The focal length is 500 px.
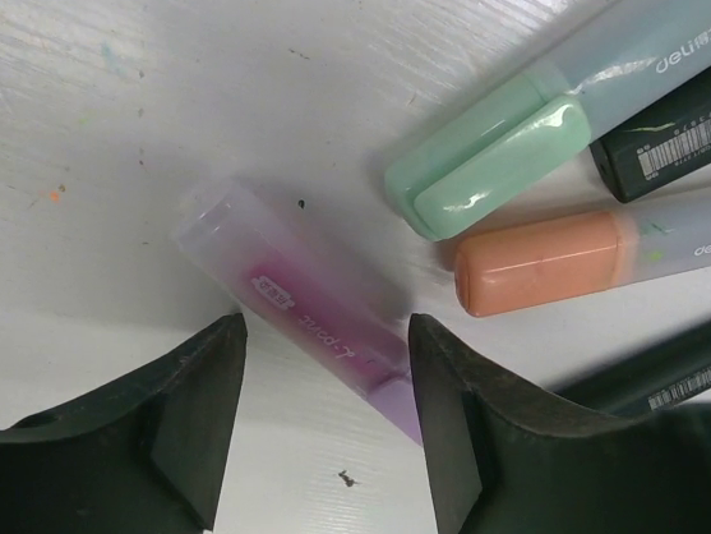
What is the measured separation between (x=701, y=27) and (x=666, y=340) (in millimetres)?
109

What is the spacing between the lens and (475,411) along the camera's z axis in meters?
0.079

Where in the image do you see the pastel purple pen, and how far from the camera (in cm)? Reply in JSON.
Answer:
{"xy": [278, 280], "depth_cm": 12.3}

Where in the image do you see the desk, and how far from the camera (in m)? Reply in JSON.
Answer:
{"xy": [125, 84], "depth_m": 0.106}

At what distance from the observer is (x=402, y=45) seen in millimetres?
108

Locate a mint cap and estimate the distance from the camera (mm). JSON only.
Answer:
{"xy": [495, 167], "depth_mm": 110}

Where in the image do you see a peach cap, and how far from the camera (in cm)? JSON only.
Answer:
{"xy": [540, 262], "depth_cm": 12.7}

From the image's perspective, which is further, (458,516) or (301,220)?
(301,220)

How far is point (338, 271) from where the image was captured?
140 millimetres

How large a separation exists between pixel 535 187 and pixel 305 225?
61 mm

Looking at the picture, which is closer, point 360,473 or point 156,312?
point 156,312

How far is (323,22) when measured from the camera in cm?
10.4

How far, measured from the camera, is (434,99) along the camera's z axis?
4.56 inches

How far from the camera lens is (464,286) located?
13.1cm

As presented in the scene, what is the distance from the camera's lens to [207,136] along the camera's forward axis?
114mm

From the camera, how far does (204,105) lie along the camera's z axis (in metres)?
0.110

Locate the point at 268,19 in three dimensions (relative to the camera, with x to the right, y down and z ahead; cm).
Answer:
(-1.8, -5.1, 10.2)

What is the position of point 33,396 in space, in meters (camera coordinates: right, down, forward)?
(-0.102, 0.041, 0.155)

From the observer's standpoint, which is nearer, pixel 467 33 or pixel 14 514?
pixel 14 514

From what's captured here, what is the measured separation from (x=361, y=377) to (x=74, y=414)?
0.267 ft
